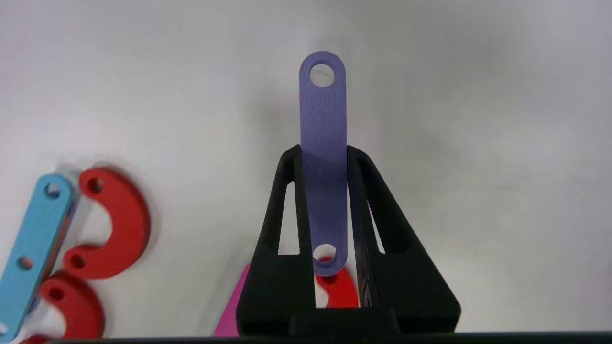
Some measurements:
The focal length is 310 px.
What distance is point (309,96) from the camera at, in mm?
123 mm
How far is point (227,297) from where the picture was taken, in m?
0.197 m
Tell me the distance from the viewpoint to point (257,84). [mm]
177 mm
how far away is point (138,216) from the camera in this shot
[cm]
18.2 cm
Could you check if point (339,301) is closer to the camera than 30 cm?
Yes
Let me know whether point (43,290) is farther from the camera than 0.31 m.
No
